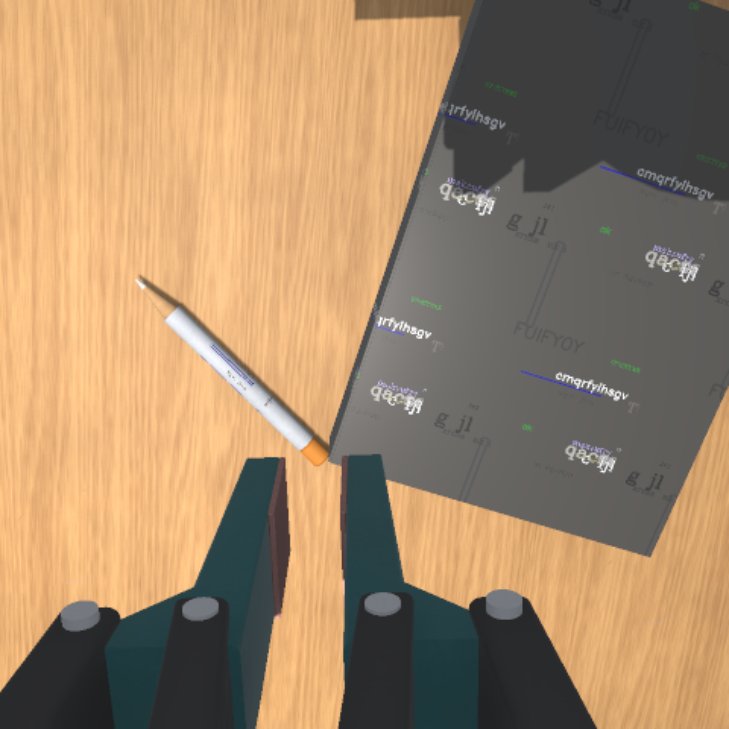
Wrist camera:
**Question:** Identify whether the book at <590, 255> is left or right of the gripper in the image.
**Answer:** Right

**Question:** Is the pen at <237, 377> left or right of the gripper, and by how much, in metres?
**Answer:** 0.044 metres left

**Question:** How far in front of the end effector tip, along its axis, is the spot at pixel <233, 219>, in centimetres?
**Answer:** About 23.0 centimetres

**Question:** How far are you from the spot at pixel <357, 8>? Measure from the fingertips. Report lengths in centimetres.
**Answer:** About 25.5 centimetres

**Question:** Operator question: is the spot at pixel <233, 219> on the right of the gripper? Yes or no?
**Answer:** No

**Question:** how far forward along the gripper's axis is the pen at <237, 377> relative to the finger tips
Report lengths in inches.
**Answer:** About 8.7 inches

